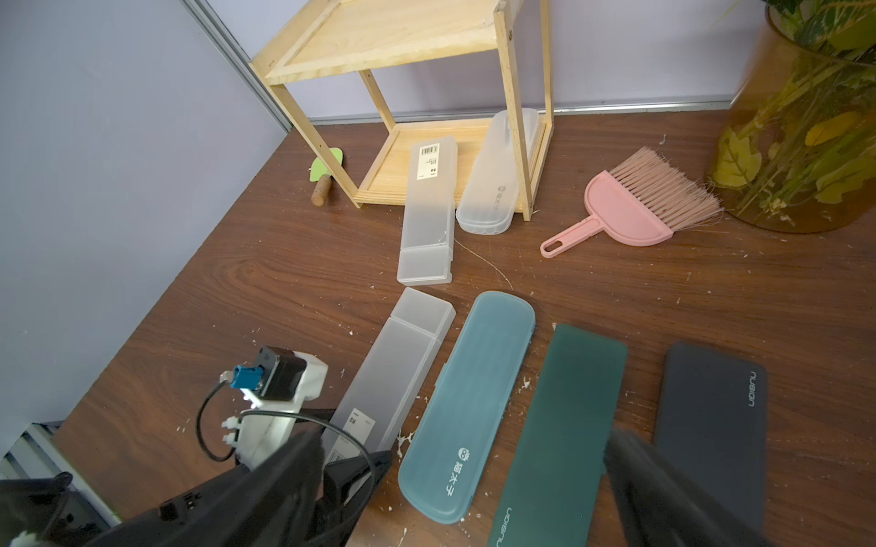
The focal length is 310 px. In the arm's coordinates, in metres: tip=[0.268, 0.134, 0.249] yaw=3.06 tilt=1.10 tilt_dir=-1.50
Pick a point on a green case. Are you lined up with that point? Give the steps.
Green case: at (552, 487)
Going straight down, the gripper lands at: (527, 488)
Gap right in the picture ≈ 0.021 m
Gap up in the picture ≈ 0.001 m
Picture right, in the arm's axes = (cos(yaw), sin(yaw)) = (cos(3.06), sin(3.06)) = (-0.997, 0.082)
Picture up, in the arm's axes = (-sin(yaw), cos(yaw)) = (-0.082, -0.997)
Move = gap right × picture right + gap up × picture up = 0.021 × (-0.997, 0.082) + 0.001 × (-0.082, -0.997) = (-0.021, 0.001) m
Target = tip + move = (0.268, 0.134) + (-0.021, 0.001) = (0.247, 0.135) m
Distance to move = √((-0.021)² + 0.001²) = 0.021 m
Lined up (within 0.02 m)? 0.021 ≥ 0.02, so no
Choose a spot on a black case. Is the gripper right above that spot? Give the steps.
Black case: at (710, 436)
Going straight down, the gripper lands at: (527, 488)
Gap right in the picture ≈ 0.148 m
Gap up in the picture ≈ 0.032 m
Picture right, in the arm's axes = (cos(yaw), sin(yaw)) = (cos(3.06), sin(3.06)) = (-0.997, 0.082)
Picture up, in the arm's axes = (-sin(yaw), cos(yaw)) = (-0.082, -0.997)
Move = gap right × picture right + gap up × picture up = 0.148 × (-0.997, 0.082) + 0.032 × (-0.082, -0.997) = (-0.150, -0.020) m
Target = tip + move = (0.268, 0.134) + (-0.150, -0.020) = (0.118, 0.114) m
Distance to move = √((-0.150)² + (-0.020)²) = 0.151 m
Lined up (within 0.02 m)? 0.151 ≥ 0.02, so no
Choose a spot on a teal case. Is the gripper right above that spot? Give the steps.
Teal case: at (445, 458)
Going straight down, the gripper lands at: (527, 488)
Gap right in the picture ≈ -0.075 m
Gap up in the picture ≈ 0.023 m
Picture right, in the arm's axes = (cos(yaw), sin(yaw)) = (cos(3.06), sin(3.06)) = (-0.997, 0.082)
Picture up, in the arm's axes = (-sin(yaw), cos(yaw)) = (-0.082, -0.997)
Move = gap right × picture right + gap up × picture up = -0.075 × (-0.997, 0.082) + 0.023 × (-0.082, -0.997) = (0.073, -0.029) m
Target = tip + move = (0.268, 0.134) + (0.073, -0.029) = (0.341, 0.105) m
Distance to move = √(0.073² + (-0.029)²) = 0.079 m
Lined up (within 0.02 m)? 0.079 ≥ 0.02, so no
